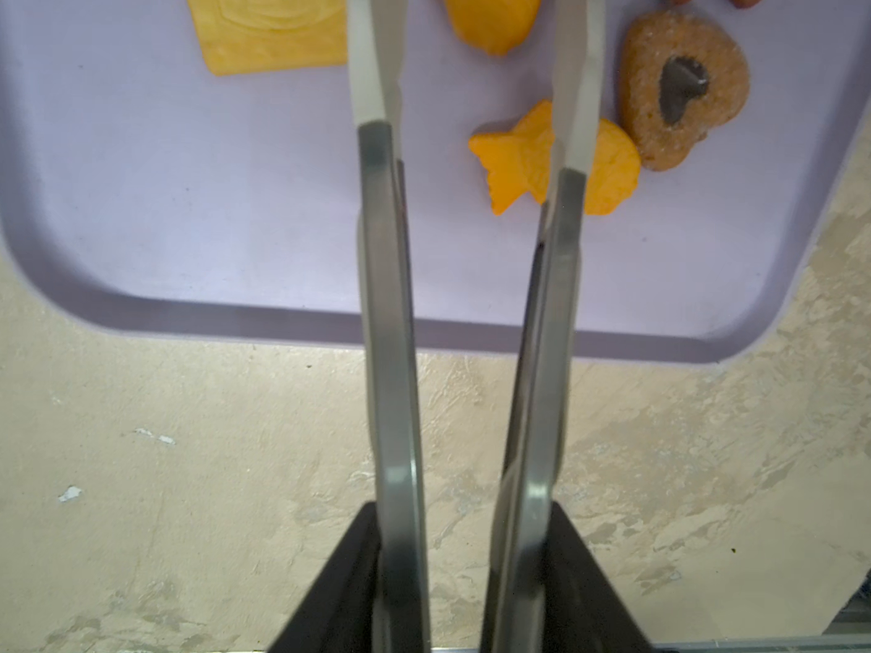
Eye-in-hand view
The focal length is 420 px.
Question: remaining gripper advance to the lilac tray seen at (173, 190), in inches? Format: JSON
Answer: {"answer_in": 3.5}

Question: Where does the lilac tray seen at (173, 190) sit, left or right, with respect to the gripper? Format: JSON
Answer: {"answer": "left"}

